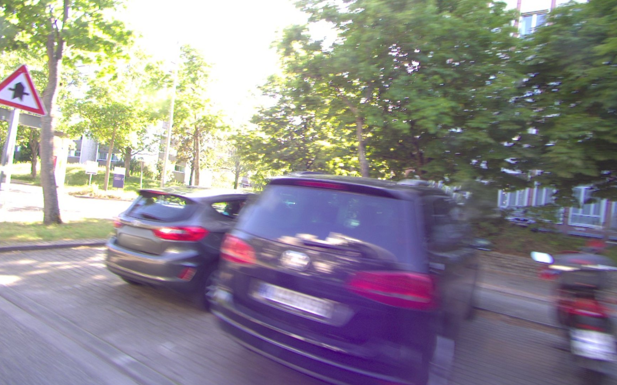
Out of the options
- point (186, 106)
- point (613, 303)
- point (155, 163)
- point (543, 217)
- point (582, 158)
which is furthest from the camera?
point (155, 163)

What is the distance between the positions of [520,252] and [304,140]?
33.5 feet

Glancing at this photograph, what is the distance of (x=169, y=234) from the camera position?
13.2 feet

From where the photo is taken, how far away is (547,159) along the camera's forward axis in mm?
10242

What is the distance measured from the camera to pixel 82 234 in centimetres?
747

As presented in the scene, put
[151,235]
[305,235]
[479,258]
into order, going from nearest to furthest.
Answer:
[305,235]
[151,235]
[479,258]

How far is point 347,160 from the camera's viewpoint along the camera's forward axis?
13.4 m

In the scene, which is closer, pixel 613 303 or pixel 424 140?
pixel 613 303

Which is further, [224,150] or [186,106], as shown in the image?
[224,150]

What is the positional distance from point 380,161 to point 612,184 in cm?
792

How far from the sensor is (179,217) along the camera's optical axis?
4130 millimetres

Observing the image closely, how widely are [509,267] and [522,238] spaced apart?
150 centimetres

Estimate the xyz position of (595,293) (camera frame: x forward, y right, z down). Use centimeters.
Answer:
(284, 236, 80)

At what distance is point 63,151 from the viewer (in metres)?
26.3

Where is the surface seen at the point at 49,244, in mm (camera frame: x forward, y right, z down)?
(6492, -4827, 931)

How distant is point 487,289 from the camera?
282 inches

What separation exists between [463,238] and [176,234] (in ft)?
10.4

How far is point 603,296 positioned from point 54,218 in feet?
33.4

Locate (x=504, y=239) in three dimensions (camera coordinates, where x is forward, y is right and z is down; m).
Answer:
(11.31, 6.38, 1.47)

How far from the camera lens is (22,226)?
26.3 feet

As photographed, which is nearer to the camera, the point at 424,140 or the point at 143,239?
the point at 143,239

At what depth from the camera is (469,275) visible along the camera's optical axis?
335 centimetres

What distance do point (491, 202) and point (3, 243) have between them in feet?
79.8
